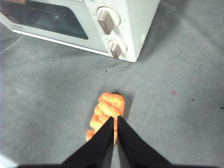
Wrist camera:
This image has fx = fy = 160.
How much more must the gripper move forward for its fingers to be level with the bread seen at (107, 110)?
15.8 centimetres
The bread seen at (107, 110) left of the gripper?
yes
